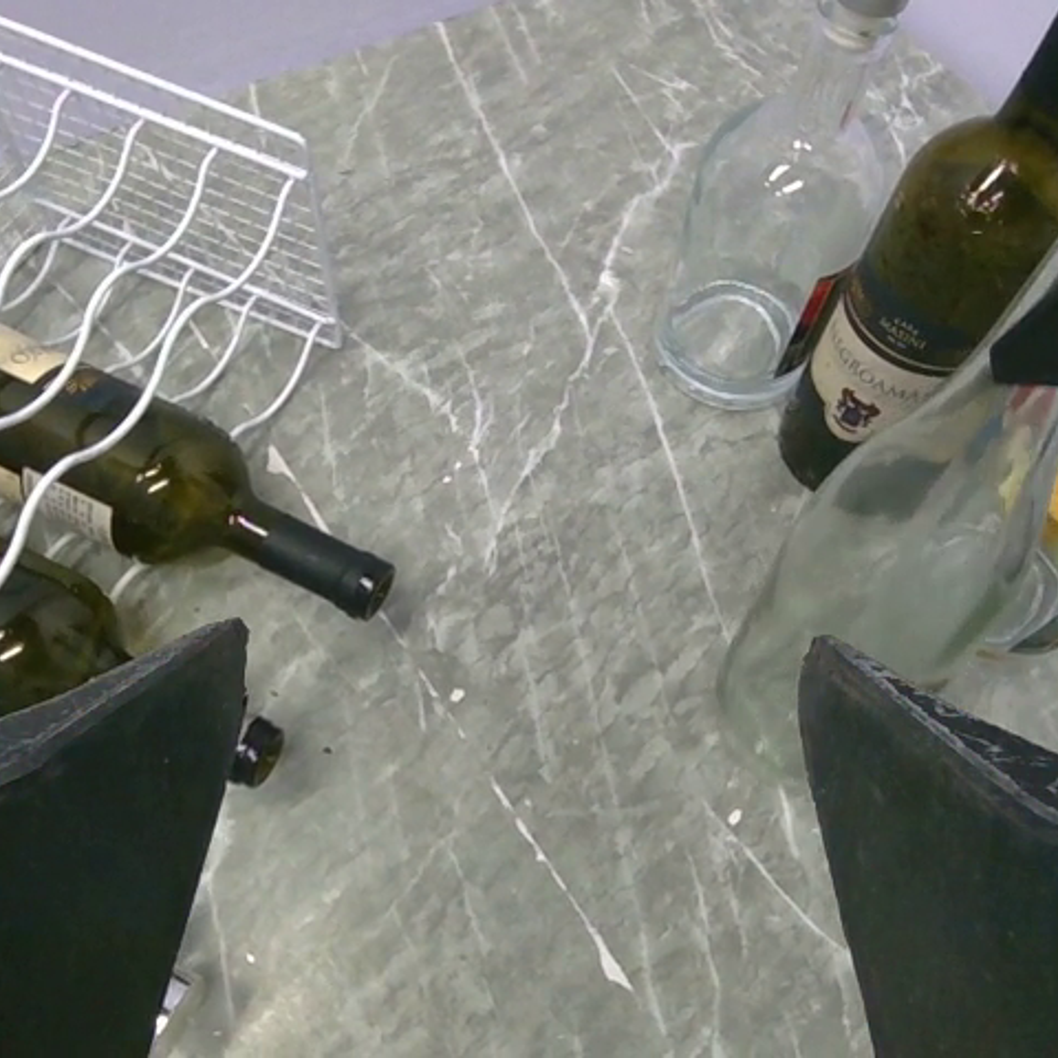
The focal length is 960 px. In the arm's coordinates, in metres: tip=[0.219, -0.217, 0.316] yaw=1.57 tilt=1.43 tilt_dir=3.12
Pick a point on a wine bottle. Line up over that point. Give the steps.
Wine bottle: pixel (38, 644)
Where the gripper would land: (459, 940)
Gap right in the image ≈ -0.179 m
Gap up in the image ≈ 0.097 m
Image right, in the arm's axes = (cos(yaw), sin(yaw)) = (cos(1.57), sin(1.57)) = (0.001, 1.000)
Image up, in the arm's axes = (-sin(yaw), cos(yaw)) = (-1.000, 0.001)
Move = gap right · image right + gap up · image up = -0.179 · (0.001, 1.000) + 0.097 · (-1.000, 0.001) = (-0.097, -0.179) m
Goal = tip + move = (0.219, -0.217) + (-0.097, -0.179) = (0.122, -0.396) m
Distance to move = √((-0.097)² + (-0.179)²) = 0.204 m
Lined up to begin with (within 0.02 m)? 0.204 ≥ 0.02, so no
